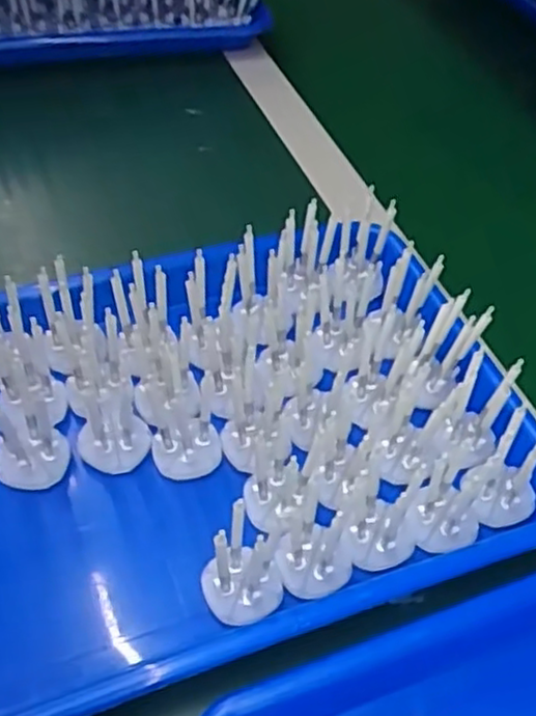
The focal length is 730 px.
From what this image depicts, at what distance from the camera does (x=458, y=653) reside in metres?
0.315

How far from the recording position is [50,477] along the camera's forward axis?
1.220 ft

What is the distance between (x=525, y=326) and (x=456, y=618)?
2.412 feet

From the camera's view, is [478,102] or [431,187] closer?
[478,102]

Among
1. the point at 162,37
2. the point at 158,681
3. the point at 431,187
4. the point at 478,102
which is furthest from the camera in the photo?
the point at 431,187

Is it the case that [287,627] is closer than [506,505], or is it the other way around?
[287,627]

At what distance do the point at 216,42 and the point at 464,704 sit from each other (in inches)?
22.55

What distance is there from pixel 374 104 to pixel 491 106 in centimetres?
12.8

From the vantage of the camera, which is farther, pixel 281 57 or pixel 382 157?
pixel 382 157

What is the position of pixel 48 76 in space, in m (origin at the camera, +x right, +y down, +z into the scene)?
(-0.183, -0.233, 0.638)

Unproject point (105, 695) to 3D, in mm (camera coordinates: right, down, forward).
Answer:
(-66, 138, 288)

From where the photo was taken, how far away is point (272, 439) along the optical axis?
15.33 inches

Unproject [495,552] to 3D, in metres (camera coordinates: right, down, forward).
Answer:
(0.109, 0.093, 0.341)

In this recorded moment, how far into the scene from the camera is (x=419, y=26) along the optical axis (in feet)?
2.370

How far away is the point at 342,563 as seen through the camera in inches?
13.83

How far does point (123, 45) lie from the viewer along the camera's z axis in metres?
0.647

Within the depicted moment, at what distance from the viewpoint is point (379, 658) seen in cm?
30.3

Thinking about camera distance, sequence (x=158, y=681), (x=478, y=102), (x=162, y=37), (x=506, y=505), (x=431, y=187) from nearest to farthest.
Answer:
1. (x=158, y=681)
2. (x=506, y=505)
3. (x=162, y=37)
4. (x=478, y=102)
5. (x=431, y=187)

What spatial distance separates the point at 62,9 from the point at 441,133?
40.6cm

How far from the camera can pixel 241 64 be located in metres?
0.678

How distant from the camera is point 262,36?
658 mm

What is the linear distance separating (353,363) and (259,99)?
0.333 m
